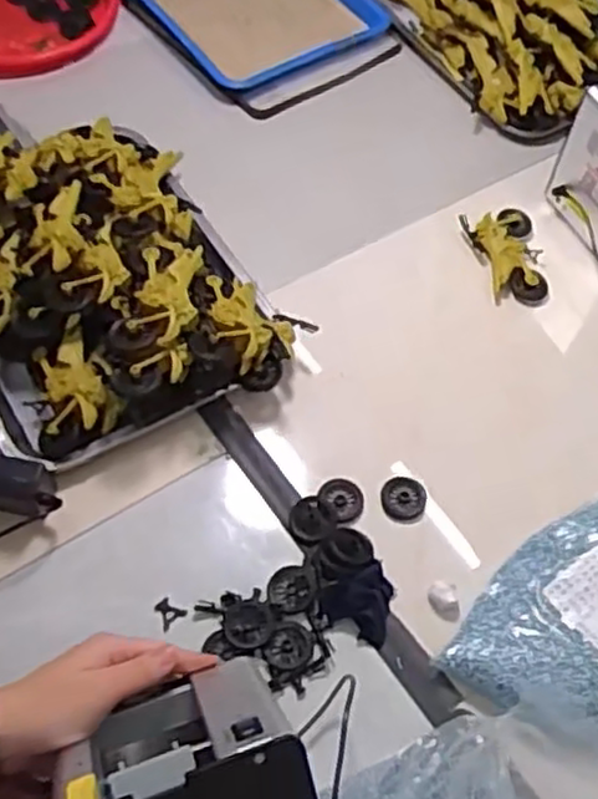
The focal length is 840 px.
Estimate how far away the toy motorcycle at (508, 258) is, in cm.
86.8
